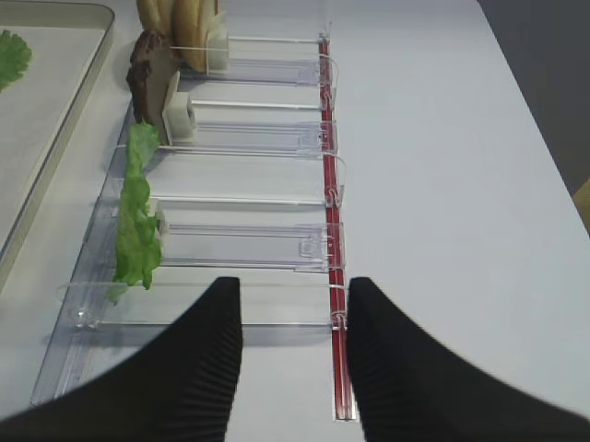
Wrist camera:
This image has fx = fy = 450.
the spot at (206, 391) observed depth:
8.1 centimeters
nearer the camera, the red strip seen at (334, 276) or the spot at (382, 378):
the spot at (382, 378)
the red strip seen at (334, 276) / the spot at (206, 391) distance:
24.7 centimeters
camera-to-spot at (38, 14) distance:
49.3 centimeters
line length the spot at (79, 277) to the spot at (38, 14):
34.0 centimeters
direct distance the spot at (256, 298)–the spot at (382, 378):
23.5 centimeters
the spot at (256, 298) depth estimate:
31.2 centimeters
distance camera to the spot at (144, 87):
32.1 centimeters
